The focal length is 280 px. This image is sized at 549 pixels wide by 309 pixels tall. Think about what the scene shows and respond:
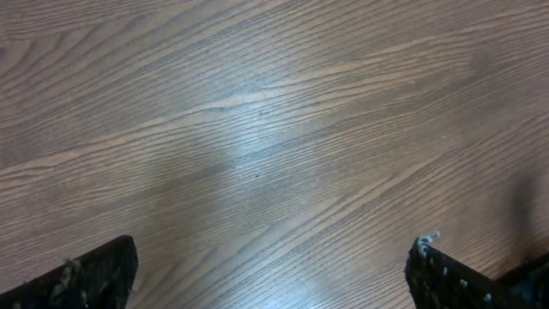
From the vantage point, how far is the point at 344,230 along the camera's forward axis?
0.364 metres

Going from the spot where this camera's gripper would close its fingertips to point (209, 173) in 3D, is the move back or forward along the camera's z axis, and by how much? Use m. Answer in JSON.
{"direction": "forward", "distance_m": 0.236}

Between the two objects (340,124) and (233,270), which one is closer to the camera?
(233,270)

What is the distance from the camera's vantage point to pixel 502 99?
411 millimetres

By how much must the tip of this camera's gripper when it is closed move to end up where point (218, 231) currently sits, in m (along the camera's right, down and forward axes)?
(-0.067, 0.057, 0.238)

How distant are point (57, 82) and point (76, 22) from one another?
0.070 meters

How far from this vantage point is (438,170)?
39.1 centimetres

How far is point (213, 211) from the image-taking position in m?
0.332

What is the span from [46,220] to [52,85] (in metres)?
0.146

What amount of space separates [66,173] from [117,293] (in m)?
0.282

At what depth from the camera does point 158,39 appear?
320mm

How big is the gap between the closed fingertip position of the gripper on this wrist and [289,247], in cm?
26.8

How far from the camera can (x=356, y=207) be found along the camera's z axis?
36.7 centimetres

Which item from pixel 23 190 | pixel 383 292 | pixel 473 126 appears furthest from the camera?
pixel 473 126

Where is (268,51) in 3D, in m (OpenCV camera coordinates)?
(-0.009, -0.128, 0.345)

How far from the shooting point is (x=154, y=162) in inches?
12.57

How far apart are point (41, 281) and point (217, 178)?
0.271 meters

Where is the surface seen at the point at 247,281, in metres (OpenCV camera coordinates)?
(-0.034, 0.154, 0.339)

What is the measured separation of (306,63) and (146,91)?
0.196m

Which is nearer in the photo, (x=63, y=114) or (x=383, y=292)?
(x=63, y=114)

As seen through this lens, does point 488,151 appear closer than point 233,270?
No

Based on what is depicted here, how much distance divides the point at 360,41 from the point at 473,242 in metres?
0.330

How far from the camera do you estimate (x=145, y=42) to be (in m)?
0.318

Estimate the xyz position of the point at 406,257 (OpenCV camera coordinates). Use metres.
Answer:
(0.180, 0.140, 0.381)

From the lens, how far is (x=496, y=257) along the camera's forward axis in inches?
16.09

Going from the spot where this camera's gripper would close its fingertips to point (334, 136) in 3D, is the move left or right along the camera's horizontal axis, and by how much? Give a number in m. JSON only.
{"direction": "right", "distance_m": 0.077}

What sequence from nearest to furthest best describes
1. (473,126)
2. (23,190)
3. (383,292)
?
(23,190)
(383,292)
(473,126)
